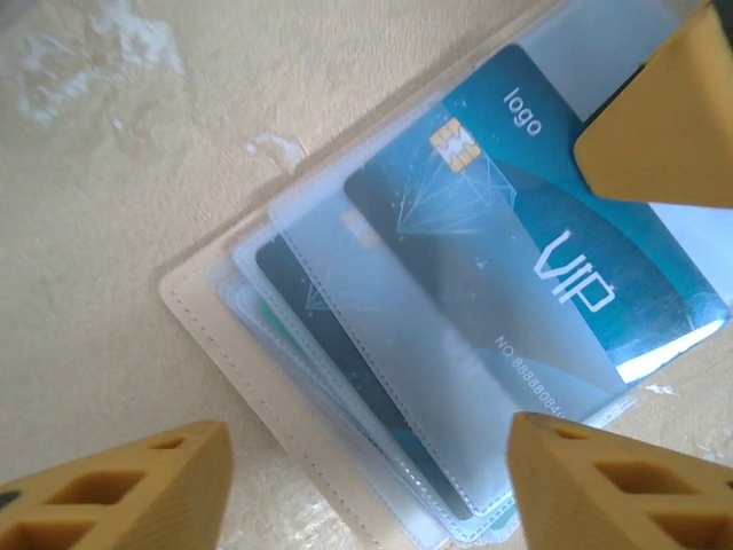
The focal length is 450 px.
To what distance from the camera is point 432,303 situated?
0.112m

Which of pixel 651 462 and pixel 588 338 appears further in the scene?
pixel 588 338

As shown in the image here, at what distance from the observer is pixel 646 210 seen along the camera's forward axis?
10.8 cm

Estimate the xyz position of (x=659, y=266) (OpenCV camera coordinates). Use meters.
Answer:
(0.073, -0.001, 0.108)

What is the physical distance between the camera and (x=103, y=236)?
0.370 feet

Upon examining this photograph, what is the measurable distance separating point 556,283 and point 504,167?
1.22 inches

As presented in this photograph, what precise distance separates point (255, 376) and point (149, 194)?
0.179 ft

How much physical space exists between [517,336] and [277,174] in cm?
7.4

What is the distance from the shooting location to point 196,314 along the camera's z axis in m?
0.116

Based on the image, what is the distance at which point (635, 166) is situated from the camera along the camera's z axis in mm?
92

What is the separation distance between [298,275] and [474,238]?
44 millimetres

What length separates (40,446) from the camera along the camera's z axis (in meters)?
0.112

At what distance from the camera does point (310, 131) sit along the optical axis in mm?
119

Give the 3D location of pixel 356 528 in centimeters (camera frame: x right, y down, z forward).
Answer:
(-0.1, 7.1, 12.2)

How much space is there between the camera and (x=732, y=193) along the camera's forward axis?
0.249ft

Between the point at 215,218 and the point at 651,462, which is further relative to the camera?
the point at 215,218

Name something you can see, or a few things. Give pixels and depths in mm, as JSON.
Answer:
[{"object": "blue credit card", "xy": [538, 264], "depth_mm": 109}]
